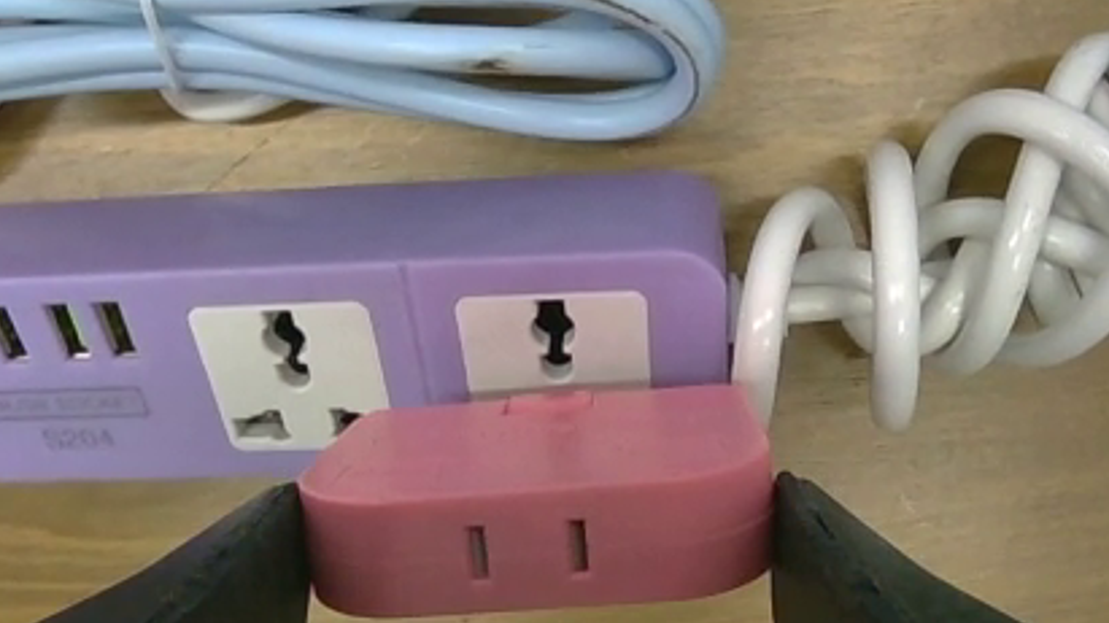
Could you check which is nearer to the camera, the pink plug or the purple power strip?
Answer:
The pink plug
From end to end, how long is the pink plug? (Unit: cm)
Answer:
6.0 centimeters
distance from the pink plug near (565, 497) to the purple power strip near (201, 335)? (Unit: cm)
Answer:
9.2 centimeters
